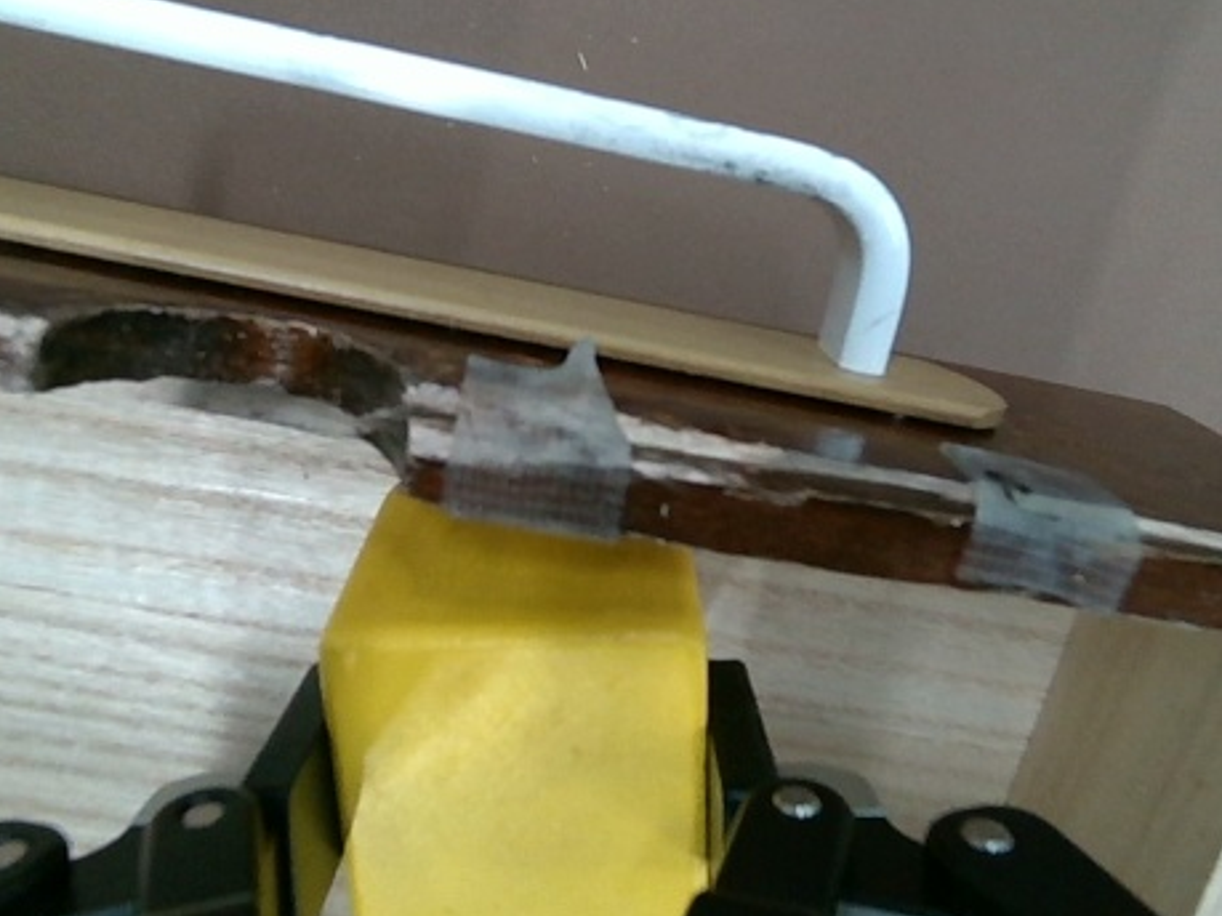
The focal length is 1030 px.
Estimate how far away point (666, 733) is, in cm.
13.8
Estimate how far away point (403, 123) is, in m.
0.282
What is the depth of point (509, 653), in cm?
13.5
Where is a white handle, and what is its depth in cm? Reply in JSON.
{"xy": [400, 78], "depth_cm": 13.0}
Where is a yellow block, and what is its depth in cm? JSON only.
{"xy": [509, 746], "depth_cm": 13.8}
